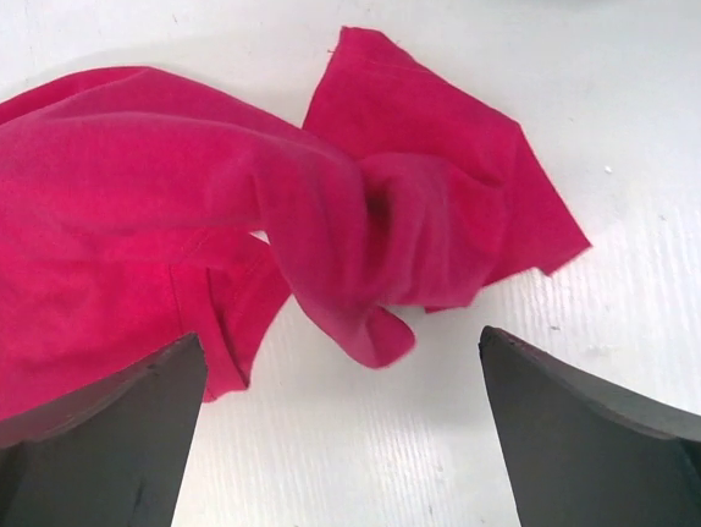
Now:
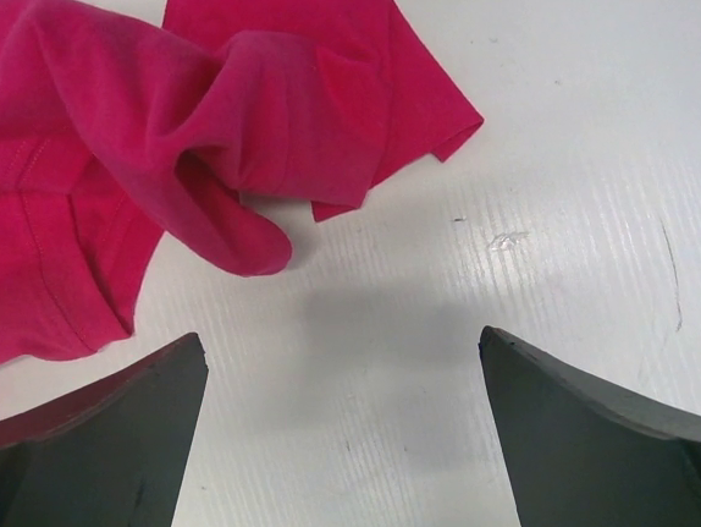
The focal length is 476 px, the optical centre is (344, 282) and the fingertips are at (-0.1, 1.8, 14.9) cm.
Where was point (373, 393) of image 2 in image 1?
[458, 467]
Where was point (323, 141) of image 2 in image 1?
[454, 259]
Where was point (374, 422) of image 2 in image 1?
[456, 492]
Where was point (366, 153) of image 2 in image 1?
[483, 264]
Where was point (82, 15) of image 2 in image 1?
[289, 165]
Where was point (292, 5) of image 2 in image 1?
[430, 125]
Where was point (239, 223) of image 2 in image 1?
[383, 327]
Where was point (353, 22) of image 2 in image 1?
[485, 149]
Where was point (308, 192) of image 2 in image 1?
[437, 300]
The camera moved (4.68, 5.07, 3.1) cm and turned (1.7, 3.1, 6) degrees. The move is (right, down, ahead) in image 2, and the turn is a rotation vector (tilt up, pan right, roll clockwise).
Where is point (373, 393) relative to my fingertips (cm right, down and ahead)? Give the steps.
Same point in image 1: (458, 467)
Lens distortion: small
With the camera's turn undone = (458, 467) rotated by (-1.7, -3.1, -6) degrees = (452, 469)
Disparity in x = 452 − 373 = 79 px
Pixels from centre = 452 − 344 = 108 px
Depth = (focal length × move right − pixels from centre × move ahead) ÷ disparity = (476 × 4.68 − 108 × 3.1) ÷ 79 = (2227.68 − 334.8) ÷ 79 = 1892.88 ÷ 79 = 24.0 cm
Right of the camera = (x − centre x) × depth ÷ focal length = (373 − 344) × 24.0 ÷ 476 = 1.5 cm
Down from the camera = (y − centre y) × depth ÷ focal length = (393 − 282) × 24.0 ÷ 476 = 5.6 cm
From the fingertips = (right, down, depth) − fingertips = (1.5, 5.6, 24.0) − (-0.1, 1.8, 14.9) = (1.6, 3.8, 9.1) cm
Is that point where the fingertips would close? no
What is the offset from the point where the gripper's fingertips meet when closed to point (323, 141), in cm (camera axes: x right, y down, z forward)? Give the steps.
Same point in image 1: (454, 259)
Lens distortion: small
With the camera's turn undone = (454, 259) rotated by (-1.7, -3.1, -6) degrees = (425, 263)
Disparity in y = 263 − 141 = 122 px
Pixels from centre = 263 − 282 = -19 px
Depth = (focal length × move down − pixels from centre × move ahead) ÷ disparity = (476 × 5.07 − (-19) × 3.1) ÷ 122 = (2413.32 − (-58.9)) ÷ 122 = 2472.22 ÷ 122 = 20.3 cm
Right of the camera = (x − centre x) × depth ÷ focal length = (323 − 344) × 20.3 ÷ 476 = -0.9 cm
Down from the camera = (y − centre y) × depth ÷ focal length = (141 − 282) × 20.3 ÷ 476 = -6.0 cm
From the fingertips = (right, down, depth) − fingertips = (-0.9, -6.0, 20.3) − (-0.1, 1.8, 14.9) = (-0.8, -7.8, 5.4) cm
Is that point where the fingertips would close? no
